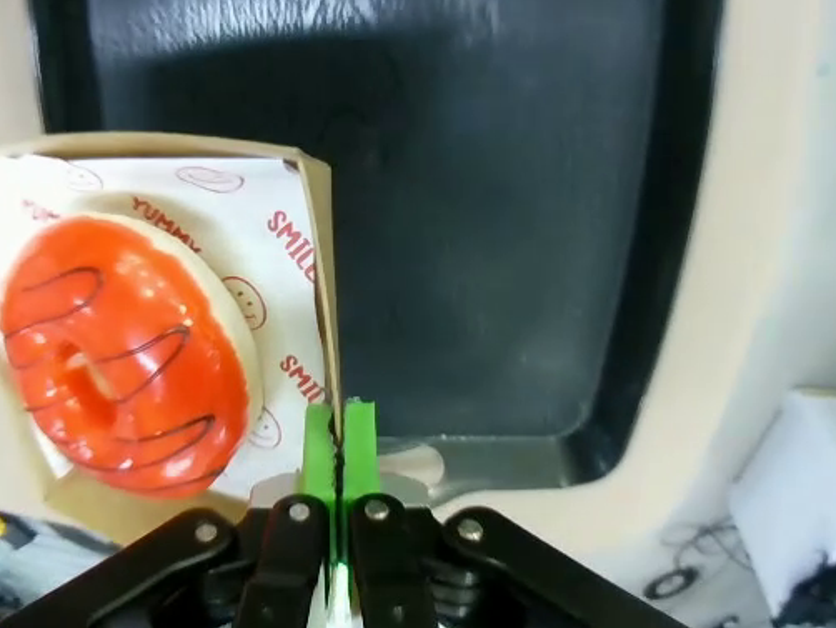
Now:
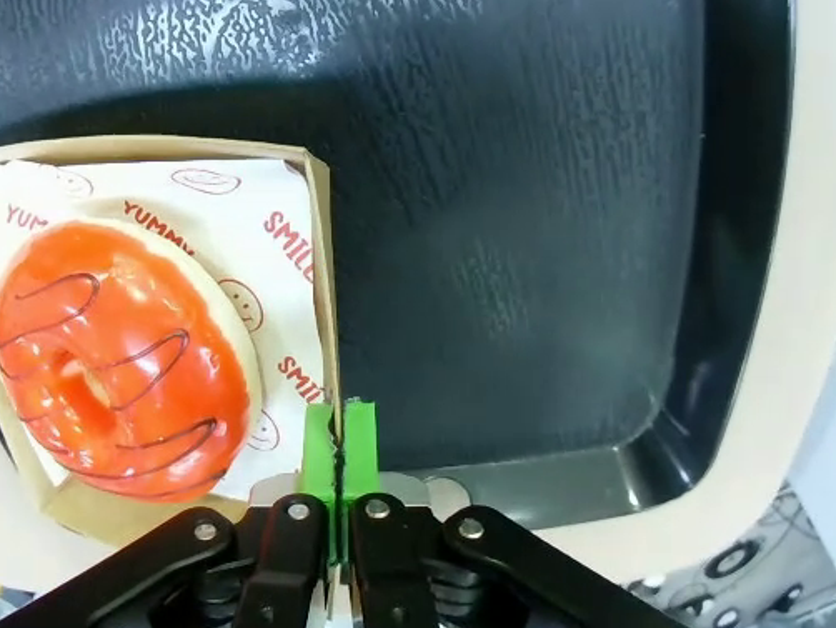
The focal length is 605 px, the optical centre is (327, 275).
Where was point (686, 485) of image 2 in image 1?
[604, 471]
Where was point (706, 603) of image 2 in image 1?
hidden
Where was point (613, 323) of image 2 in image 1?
[557, 347]
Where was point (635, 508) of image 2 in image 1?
[563, 485]
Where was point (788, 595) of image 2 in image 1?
[723, 625]
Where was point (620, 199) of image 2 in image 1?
[570, 265]
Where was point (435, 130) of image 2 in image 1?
[453, 209]
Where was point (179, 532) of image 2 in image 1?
on the gripper
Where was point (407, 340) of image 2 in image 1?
[414, 343]
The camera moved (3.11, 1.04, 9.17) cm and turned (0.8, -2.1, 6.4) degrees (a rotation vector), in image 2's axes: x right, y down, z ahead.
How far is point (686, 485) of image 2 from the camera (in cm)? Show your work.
Same point in image 1: (604, 471)
Lens distortion: too large to triangulate
Estimated depth ≈ 20.7 cm
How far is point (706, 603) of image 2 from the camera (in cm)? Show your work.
Same point in image 1: hidden, so can't triangulate
Estimated depth ≈ 171.3 cm
